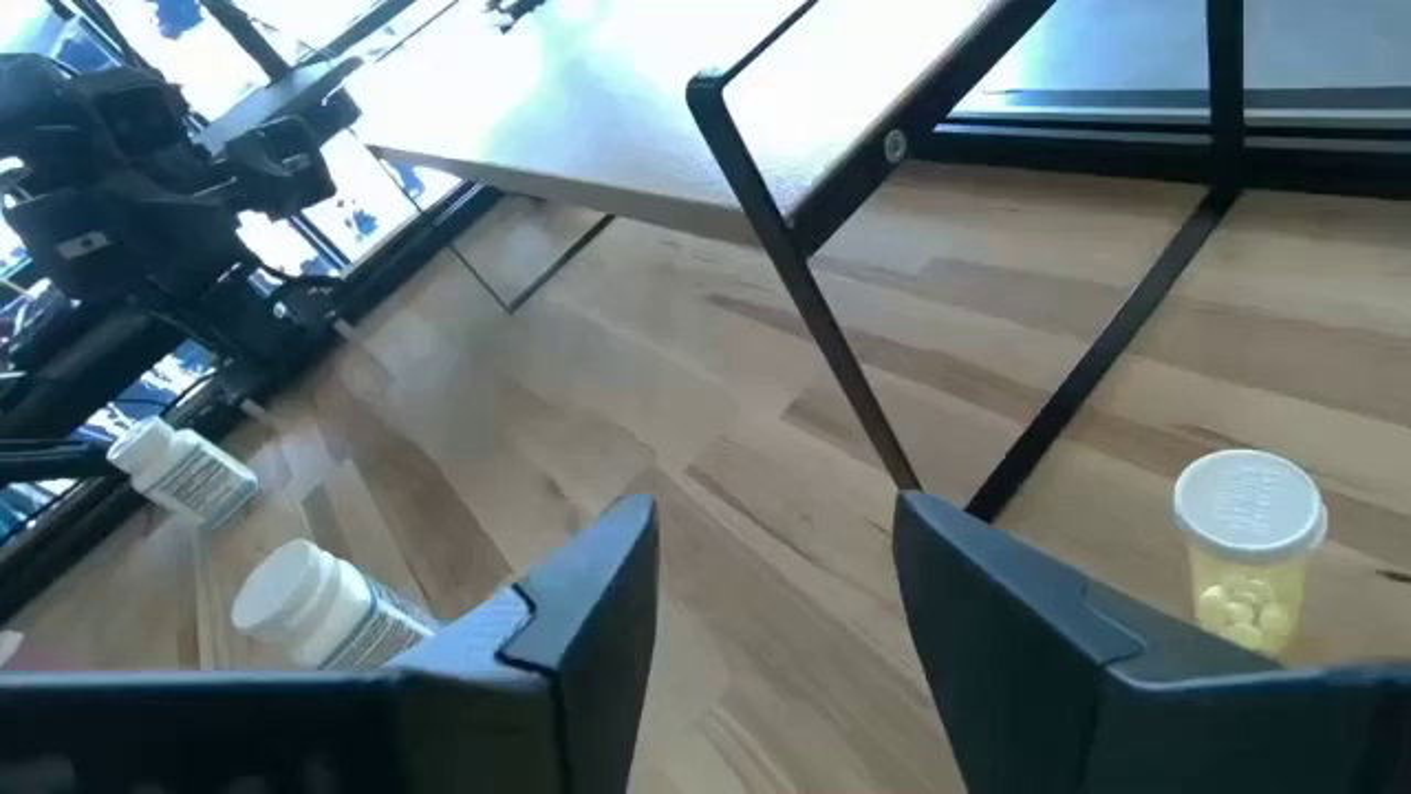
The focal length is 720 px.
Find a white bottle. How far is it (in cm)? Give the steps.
Location: (192, 481)
Edge pixels: (126, 435), (236, 508)
Apparent size = sqrt((236 - 126)^2 + (508 - 435)^2) = 132 px
Actual size ≈ 9.2 cm
Depth = focal length * actual size / apparent size = 720 * 9.2 / 132 = 50.2 cm
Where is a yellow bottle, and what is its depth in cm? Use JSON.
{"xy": [1251, 514], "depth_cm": 15.7}
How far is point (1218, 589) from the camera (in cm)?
18.4
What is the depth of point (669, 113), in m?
0.231
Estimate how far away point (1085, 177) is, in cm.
34.8
